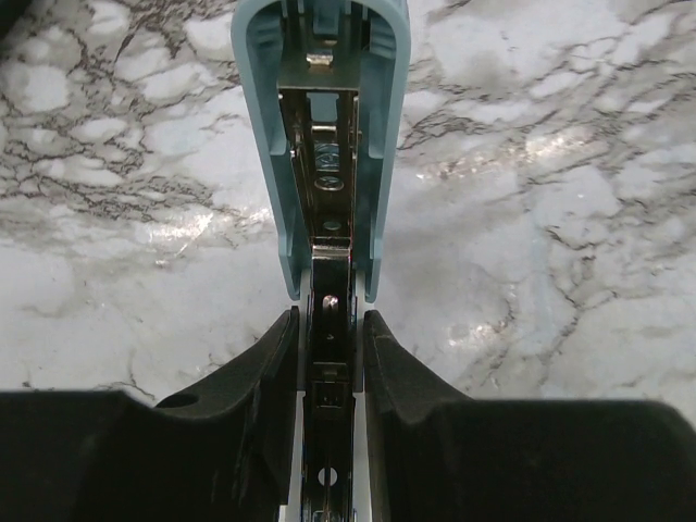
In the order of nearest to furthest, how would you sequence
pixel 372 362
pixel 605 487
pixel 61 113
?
pixel 605 487 < pixel 372 362 < pixel 61 113

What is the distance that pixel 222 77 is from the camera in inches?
7.96

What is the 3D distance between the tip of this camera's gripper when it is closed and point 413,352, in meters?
0.083

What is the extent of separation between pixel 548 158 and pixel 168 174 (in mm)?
188

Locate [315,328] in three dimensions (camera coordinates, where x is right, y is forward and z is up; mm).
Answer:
(-11, 132, -19)

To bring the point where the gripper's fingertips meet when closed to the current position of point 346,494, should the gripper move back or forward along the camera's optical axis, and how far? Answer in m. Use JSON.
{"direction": "back", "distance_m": 0.023}

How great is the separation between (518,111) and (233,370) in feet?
0.615

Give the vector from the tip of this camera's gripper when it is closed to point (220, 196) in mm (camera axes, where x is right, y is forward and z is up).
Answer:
(-57, 58, 53)

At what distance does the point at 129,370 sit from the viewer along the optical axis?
21.4cm

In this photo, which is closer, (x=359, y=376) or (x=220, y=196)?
(x=359, y=376)

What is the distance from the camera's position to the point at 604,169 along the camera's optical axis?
213 millimetres

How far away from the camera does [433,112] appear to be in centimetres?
20.7

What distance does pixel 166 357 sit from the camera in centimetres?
21.4

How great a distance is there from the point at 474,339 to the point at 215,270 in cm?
13.6

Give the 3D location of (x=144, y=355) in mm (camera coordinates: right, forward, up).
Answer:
(-104, 213, -45)

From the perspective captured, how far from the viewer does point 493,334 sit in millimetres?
219

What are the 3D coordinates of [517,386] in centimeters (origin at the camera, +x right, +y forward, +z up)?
(8.7, 22.2, -6.3)

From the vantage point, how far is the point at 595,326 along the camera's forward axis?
220 mm

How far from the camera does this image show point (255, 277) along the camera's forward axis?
8.34 inches

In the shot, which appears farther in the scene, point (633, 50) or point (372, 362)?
point (633, 50)

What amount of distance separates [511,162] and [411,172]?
0.050m

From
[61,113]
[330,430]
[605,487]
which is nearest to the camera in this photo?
[605,487]

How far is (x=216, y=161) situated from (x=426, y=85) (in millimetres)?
108

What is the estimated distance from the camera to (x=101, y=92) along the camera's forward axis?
0.201 metres

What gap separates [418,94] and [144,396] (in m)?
0.204

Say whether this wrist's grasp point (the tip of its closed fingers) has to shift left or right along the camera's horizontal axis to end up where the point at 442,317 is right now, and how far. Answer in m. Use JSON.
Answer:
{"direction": "right", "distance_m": 0.053}
